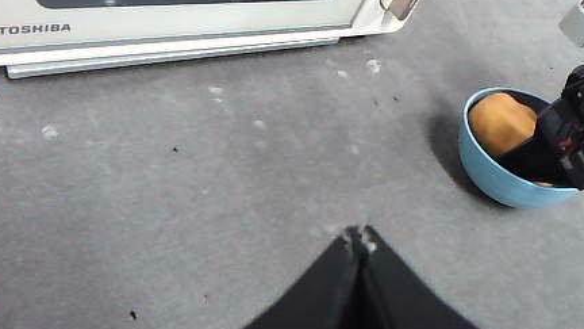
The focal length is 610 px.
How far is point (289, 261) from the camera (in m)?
0.415
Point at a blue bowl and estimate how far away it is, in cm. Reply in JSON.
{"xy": [506, 188], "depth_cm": 49.1}
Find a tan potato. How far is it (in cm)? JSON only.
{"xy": [500, 121], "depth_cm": 51.4}
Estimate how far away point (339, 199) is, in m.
0.466
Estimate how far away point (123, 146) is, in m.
0.419
